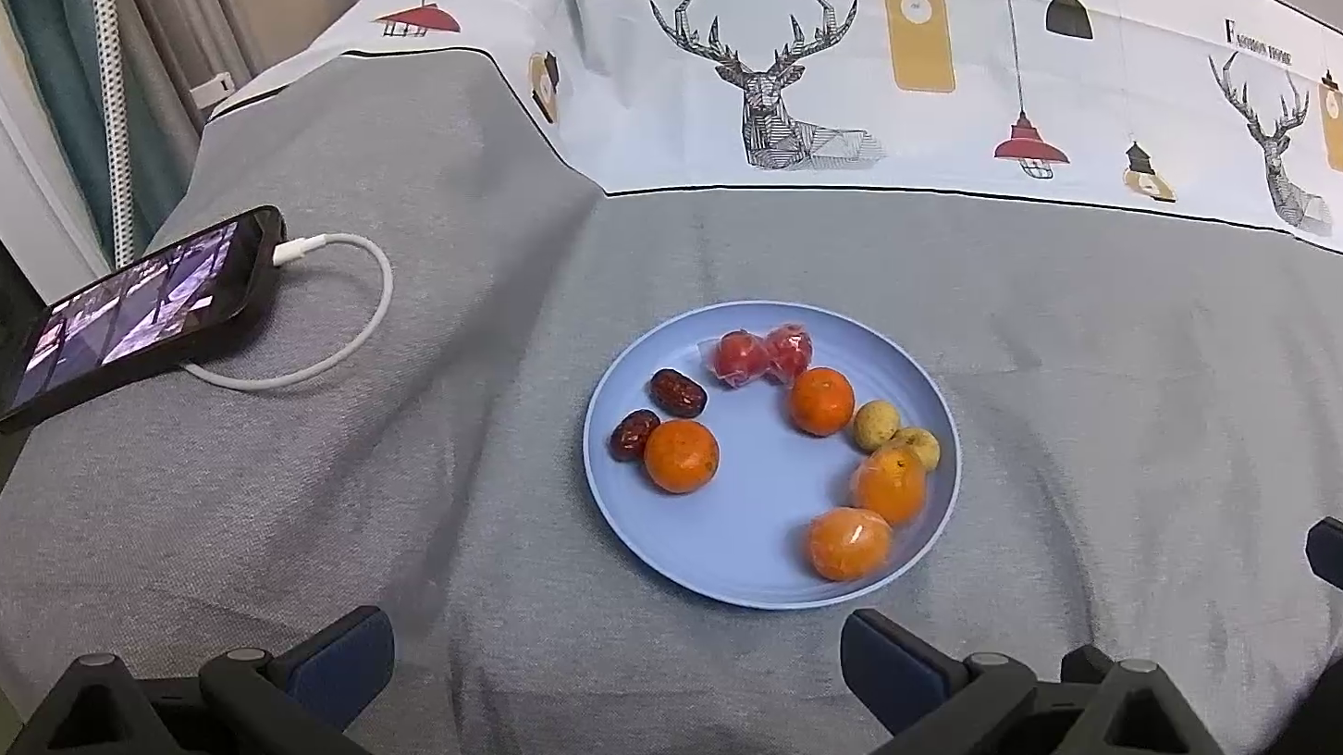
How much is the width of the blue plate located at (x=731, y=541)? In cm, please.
19.9 centimeters
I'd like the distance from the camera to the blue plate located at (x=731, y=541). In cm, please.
33.8 centimeters
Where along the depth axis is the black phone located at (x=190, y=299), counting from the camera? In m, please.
0.229 meters
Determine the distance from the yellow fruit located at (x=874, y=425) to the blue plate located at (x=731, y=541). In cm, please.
10.0 centimeters
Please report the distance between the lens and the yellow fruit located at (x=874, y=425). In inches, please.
13.8 inches
